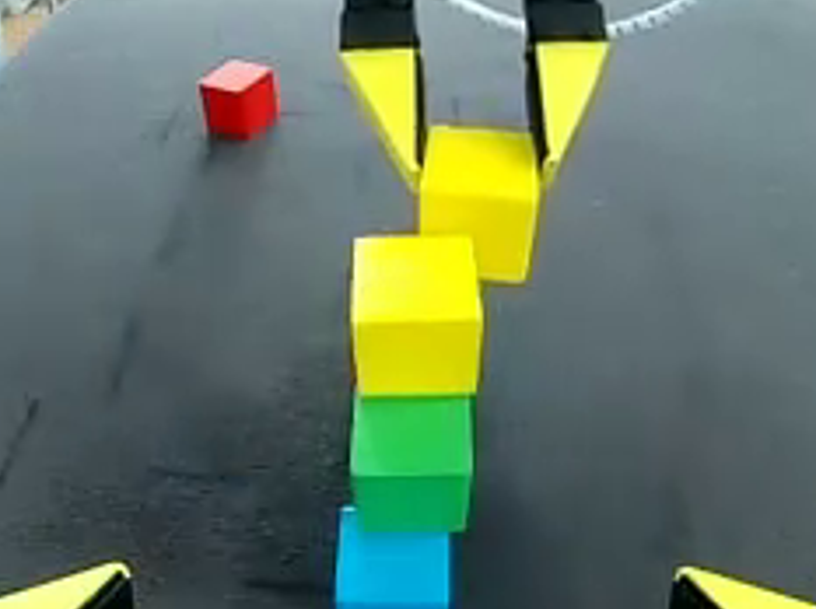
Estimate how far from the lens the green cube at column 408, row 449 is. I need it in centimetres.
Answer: about 18.4cm
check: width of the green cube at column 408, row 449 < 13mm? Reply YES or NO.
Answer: NO
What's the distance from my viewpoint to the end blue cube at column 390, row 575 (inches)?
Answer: about 7.4in
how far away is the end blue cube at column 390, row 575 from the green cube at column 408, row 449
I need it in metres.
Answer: about 0.036m
